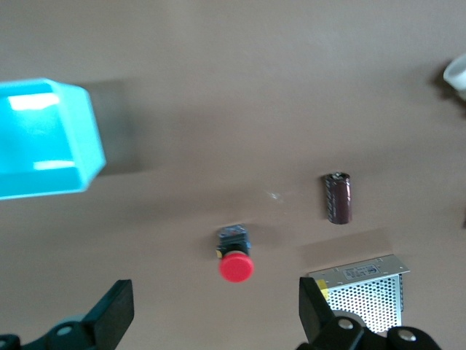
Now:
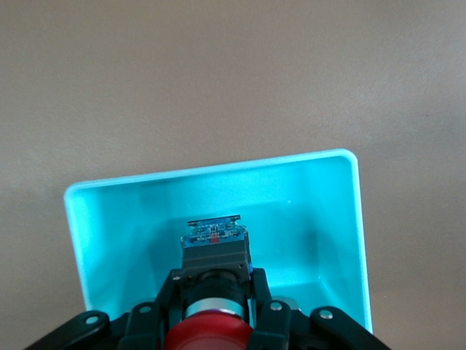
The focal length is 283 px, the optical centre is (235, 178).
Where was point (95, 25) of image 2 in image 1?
out of view
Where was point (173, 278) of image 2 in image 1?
on the gripper
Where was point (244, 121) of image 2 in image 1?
[38, 59]
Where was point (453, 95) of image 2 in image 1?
[170, 47]
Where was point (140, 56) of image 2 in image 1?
out of view
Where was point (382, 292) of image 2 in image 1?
[141, 170]
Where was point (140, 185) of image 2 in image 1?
out of view
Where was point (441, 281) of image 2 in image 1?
[175, 163]
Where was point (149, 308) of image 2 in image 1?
on the gripper
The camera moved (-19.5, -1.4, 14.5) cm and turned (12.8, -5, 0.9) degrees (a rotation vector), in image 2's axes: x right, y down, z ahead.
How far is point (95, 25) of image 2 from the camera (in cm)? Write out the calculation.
Same point in image 1: out of view, so can't triangulate
Depth ≈ 19.7 cm
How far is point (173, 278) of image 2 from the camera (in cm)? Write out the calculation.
Same point in image 1: it moves with the camera, so can't triangulate
Depth ≈ 14.6 cm
